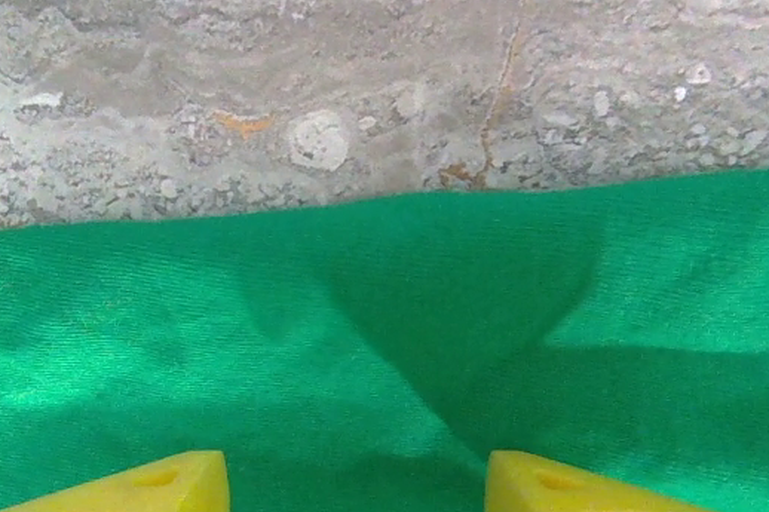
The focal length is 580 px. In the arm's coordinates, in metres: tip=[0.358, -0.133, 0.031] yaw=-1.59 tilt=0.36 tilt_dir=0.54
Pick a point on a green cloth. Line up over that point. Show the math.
Green cloth: pixel (618, 331)
Where the gripper would land: (362, 466)
Gap right in the image ~ 0.039 m
Gap up in the image ~ 0.026 m
Image right, in the arm's axes = (cos(yaw), sin(yaw)) = (cos(-1.59), sin(-1.59)) = (-0.019, -1.000)
Image up, in the arm's axes = (-sin(yaw), cos(yaw)) = (1.000, -0.019)
Move = gap right * image right + gap up * image up = 0.039 * (-0.019, -1.000) + 0.026 * (1.000, -0.019) = (0.025, -0.039) m
New position = tip + move = (0.358, -0.133) + (0.025, -0.039) = (0.383, -0.172) m
Distance to move = sqrt(0.025**2 + (-0.039)**2) = 0.046 m
Lined up already (within 0.02 m)? 0.046 >= 0.02, so no
